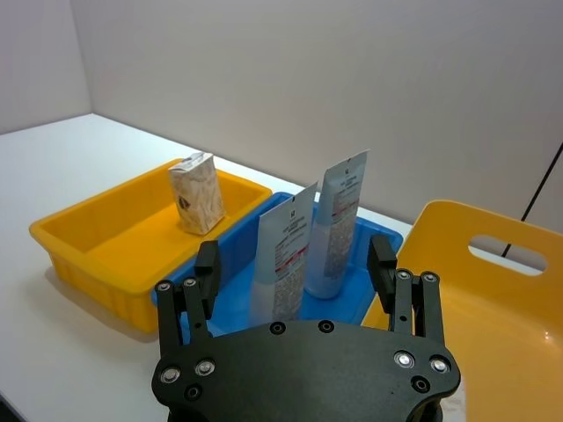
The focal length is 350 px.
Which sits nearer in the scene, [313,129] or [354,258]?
[354,258]

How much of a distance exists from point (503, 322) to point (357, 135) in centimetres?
31.7

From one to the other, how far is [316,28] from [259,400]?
51.4cm

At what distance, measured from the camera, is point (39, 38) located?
71.1 centimetres

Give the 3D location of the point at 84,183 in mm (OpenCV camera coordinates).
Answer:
(-334, -44, 575)

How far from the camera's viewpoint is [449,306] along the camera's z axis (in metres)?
0.405

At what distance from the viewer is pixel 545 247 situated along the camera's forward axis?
1.149 feet

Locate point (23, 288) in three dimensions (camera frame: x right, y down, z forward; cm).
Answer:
(-28.7, 8.8, 37.8)

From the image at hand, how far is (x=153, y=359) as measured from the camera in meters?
0.319

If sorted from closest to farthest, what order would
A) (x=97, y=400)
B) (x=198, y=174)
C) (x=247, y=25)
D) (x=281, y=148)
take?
(x=97, y=400) < (x=198, y=174) < (x=247, y=25) < (x=281, y=148)

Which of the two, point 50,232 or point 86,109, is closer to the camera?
point 50,232

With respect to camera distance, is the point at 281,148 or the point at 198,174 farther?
the point at 281,148

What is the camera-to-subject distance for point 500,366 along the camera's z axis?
0.345 metres

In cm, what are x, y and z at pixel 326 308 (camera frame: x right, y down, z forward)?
(4.8, 10.9, 38.1)

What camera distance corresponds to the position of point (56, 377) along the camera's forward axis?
0.984ft

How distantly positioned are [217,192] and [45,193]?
290 millimetres

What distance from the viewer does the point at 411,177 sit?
1.743ft

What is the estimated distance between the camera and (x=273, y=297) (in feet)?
0.887

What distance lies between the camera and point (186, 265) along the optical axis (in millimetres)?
328

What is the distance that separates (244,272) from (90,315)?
6.75 inches

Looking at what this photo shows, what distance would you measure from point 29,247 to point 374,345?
18.76 inches

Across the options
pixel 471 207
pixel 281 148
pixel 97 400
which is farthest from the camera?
pixel 281 148

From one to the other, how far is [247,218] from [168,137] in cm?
44.5
